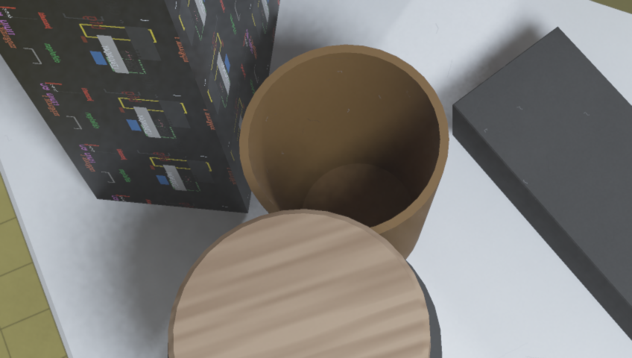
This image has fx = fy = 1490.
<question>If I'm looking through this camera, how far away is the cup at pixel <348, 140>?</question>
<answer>0.565 metres</answer>
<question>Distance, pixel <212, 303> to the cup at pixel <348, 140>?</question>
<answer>0.143 metres</answer>
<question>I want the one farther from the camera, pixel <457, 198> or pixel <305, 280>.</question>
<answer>Pixel <457, 198></answer>
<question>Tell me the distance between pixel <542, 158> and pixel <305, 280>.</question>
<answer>0.144 metres</answer>
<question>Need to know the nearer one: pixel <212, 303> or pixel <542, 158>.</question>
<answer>Pixel <212, 303></answer>
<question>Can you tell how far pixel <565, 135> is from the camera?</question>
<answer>0.549 metres</answer>
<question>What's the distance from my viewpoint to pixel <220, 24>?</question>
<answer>0.492 metres</answer>
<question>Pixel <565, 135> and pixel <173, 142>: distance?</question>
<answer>0.145 metres</answer>
